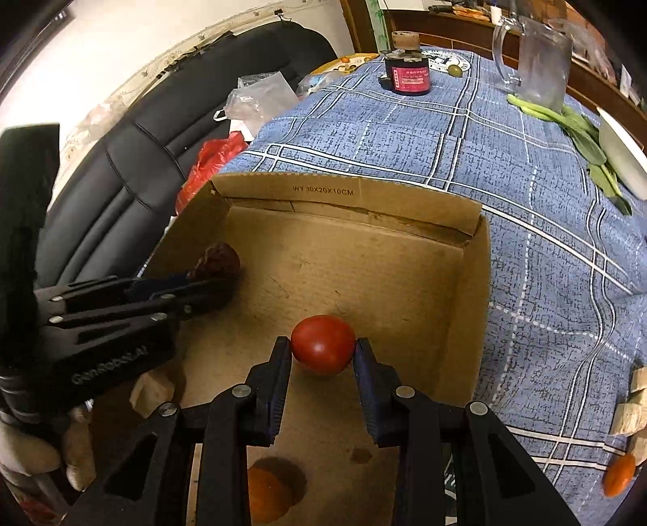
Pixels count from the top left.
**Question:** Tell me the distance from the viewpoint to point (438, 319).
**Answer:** 12.5 centimeters, roughly.

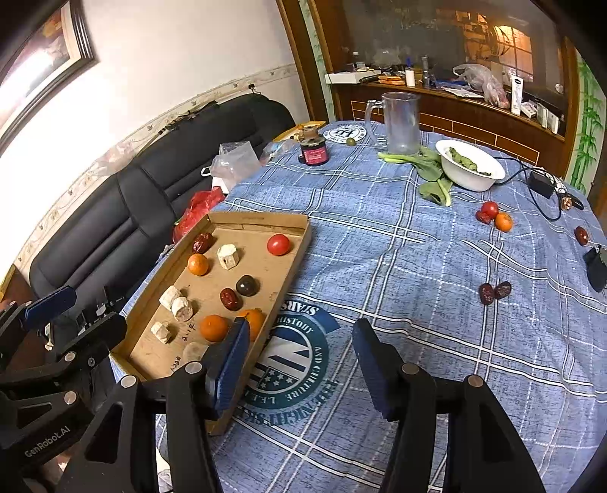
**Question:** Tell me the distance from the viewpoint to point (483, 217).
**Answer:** 28.0 centimeters, roughly.

